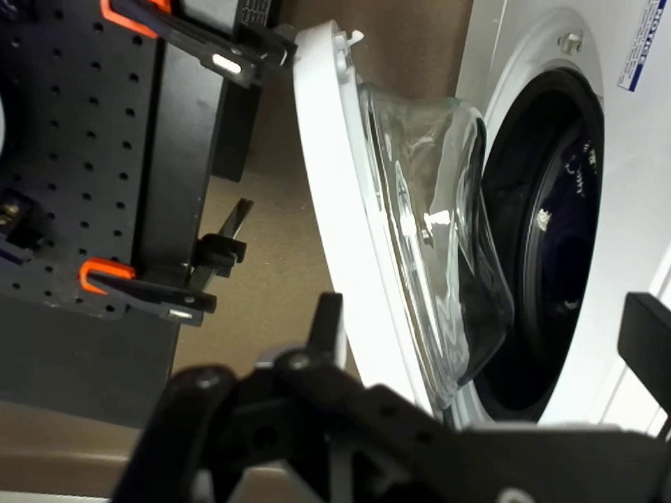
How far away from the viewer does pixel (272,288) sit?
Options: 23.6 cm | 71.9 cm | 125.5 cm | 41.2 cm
125.5 cm

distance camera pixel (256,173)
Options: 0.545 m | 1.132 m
1.132 m

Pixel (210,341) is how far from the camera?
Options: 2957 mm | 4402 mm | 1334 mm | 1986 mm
1334 mm

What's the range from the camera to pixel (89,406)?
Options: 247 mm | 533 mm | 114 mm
533 mm

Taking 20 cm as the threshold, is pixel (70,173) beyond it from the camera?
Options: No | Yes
Yes

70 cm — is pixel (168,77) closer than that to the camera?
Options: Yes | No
Yes

